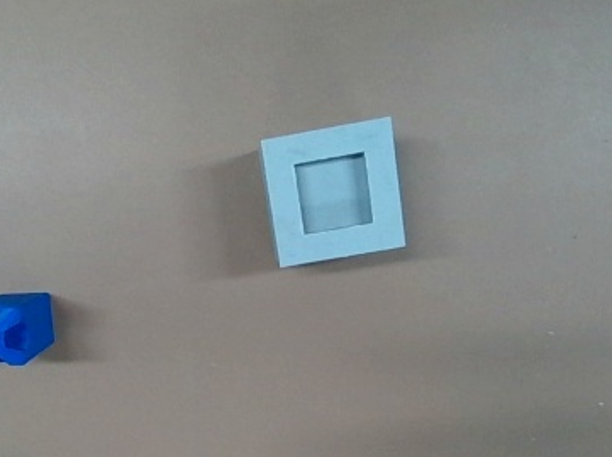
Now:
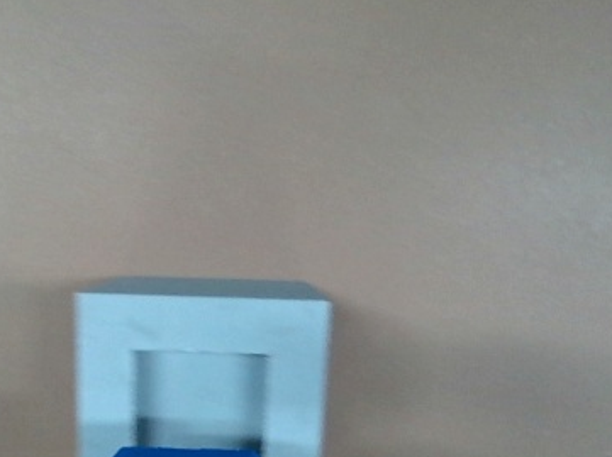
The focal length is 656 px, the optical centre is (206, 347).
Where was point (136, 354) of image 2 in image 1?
[296, 167]
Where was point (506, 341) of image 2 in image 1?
[495, 140]
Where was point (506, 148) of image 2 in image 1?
[471, 25]
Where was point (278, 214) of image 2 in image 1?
[346, 93]
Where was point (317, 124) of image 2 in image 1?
[359, 36]
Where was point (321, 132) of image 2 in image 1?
[362, 40]
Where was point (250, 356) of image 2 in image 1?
[353, 156]
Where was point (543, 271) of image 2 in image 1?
[508, 93]
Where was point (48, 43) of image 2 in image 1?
[198, 23]
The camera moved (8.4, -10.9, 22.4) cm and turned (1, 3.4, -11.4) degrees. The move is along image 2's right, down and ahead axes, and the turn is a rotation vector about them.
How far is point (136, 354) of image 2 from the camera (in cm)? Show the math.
Match in image 1: (296, 167)
Lens distortion: small
Without the rotation = (296, 167) rotated by (-1, -3.4, 11.4) degrees = (289, 198)
Disparity in y = 198 - 354 = -156 px
Pixels from centre = 198 - 347 = -149 px
Depth = (focal length * move down - pixels from centre * move ahead) / disparity = (656 * (-10.9) - (-149) * 22.4) / (-156) = (-7150.4 - (-3337.6)) / (-156) = -3812.8 / (-156) = 24.4 cm
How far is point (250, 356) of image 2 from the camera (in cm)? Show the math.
Match in image 1: (353, 156)
Lens distortion: small
Without the rotation = (353, 156) rotated by (-1, -3.4, 11.4) degrees = (345, 199)
Disparity in y = 199 - 356 = -157 px
Pixels from centre = 199 - 347 = -148 px
Depth = (focal length * move down - pixels from centre * move ahead) / disparity = (656 * (-10.9) - (-148) * 22.4) / (-157) = (-7150.4 - (-3315.2)) / (-157) = -3835.2 / (-157) = 24.4 cm
